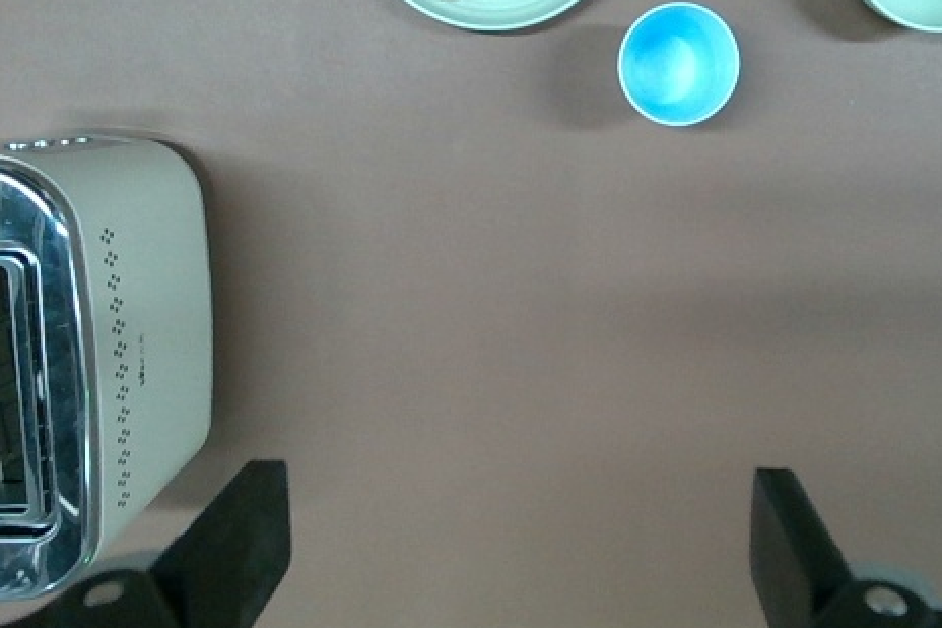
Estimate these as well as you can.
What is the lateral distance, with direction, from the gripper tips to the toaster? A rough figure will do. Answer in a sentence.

The lateral offset of the toaster from the gripper fingertips is 250 mm to the left.

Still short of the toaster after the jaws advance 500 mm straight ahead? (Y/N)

N

